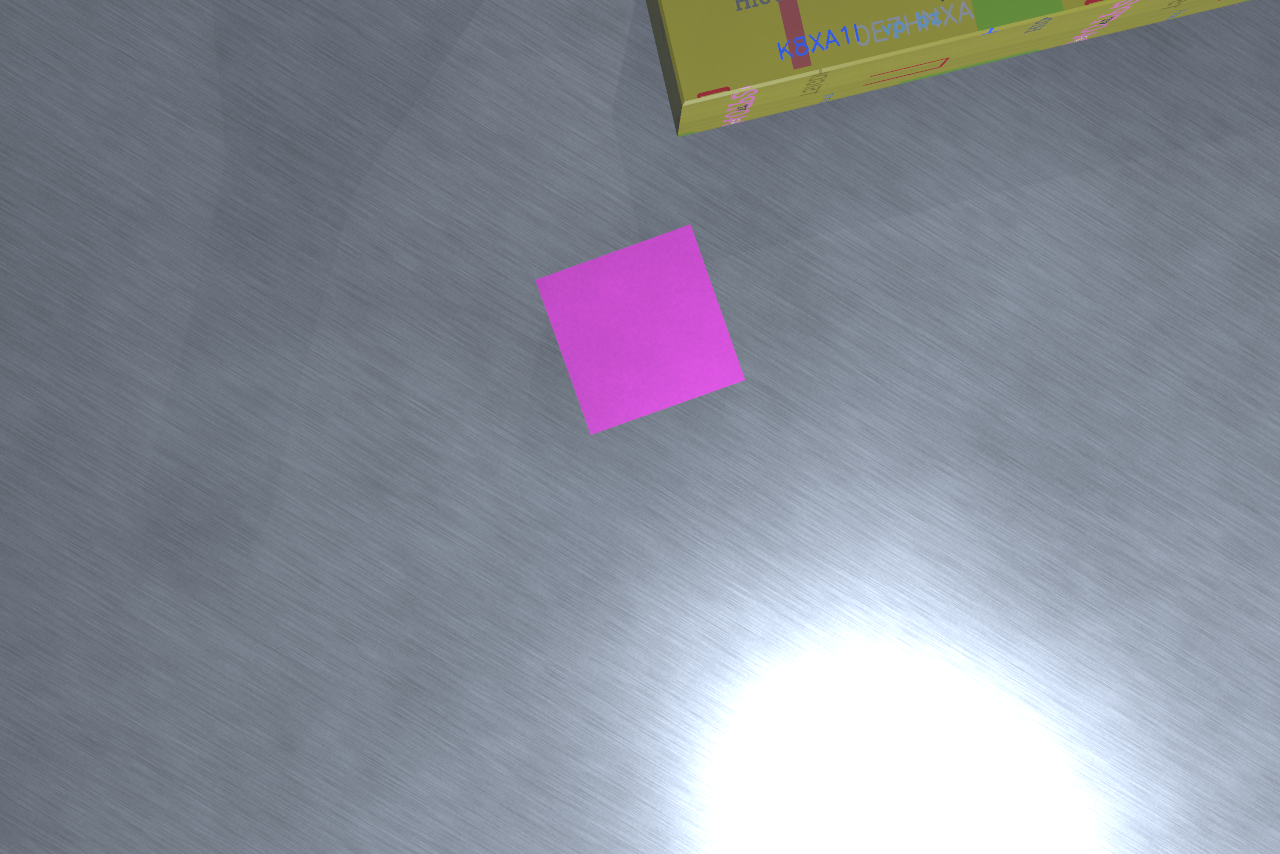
closer: the spot at pixel (344, 106) or the spot at pixel (561, 272) = spot at pixel (561, 272)
which nearer the spot at pixel (21, 718) vs the cube at (640, 329) = cube at (640, 329)
the cube at (640, 329) / the spot at pixel (1069, 32) distance (cm) = 15
camera-to-spot at pixel (184, 226) distance (cm) = 29
